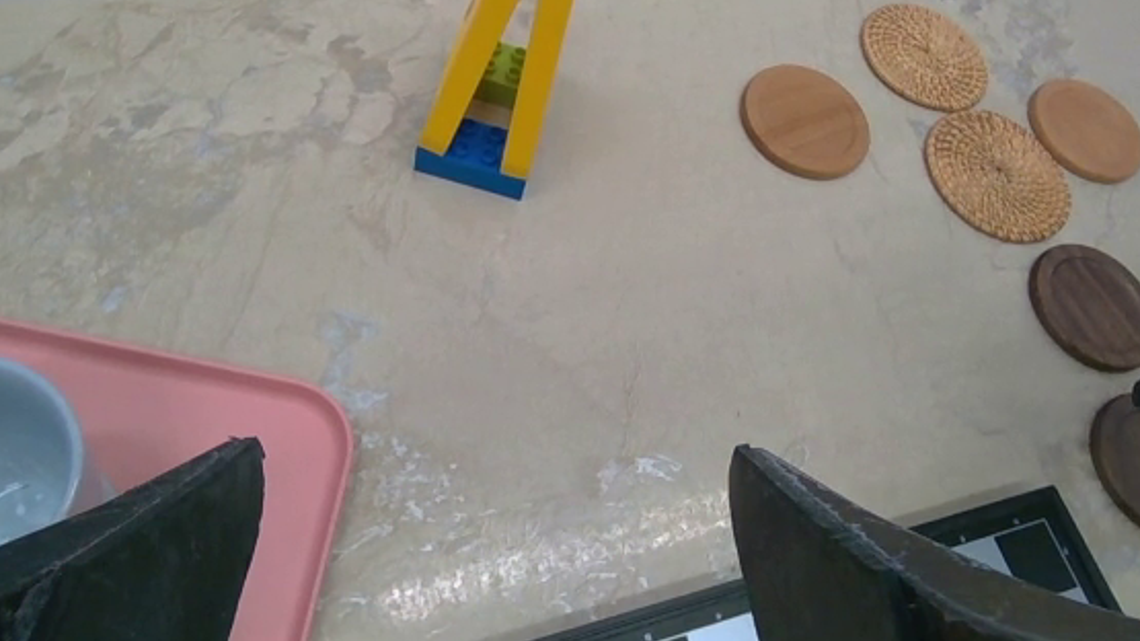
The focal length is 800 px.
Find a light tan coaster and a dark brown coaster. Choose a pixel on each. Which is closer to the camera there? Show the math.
Light tan coaster: pixel (925, 58), depth ≈ 58.2 cm
Dark brown coaster: pixel (1089, 303), depth ≈ 50.9 cm
Compare the depths: 50.9 < 58.2
Closer to the camera: dark brown coaster
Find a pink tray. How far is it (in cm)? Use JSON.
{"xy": [153, 407], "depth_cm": 37.2}
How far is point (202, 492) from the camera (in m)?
0.121
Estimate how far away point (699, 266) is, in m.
0.469
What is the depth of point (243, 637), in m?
0.339
